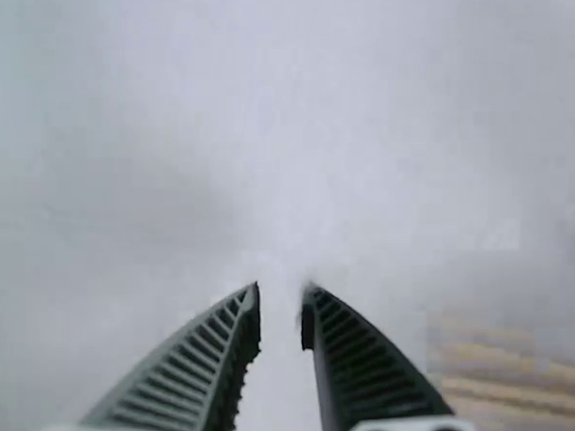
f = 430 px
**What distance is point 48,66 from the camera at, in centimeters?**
18.3 cm

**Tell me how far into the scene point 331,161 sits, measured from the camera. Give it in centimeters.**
17.6 cm

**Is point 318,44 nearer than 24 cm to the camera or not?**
yes

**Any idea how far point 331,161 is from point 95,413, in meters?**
0.123 m

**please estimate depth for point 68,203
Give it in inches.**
7.0 in

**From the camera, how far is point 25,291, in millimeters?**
174 mm

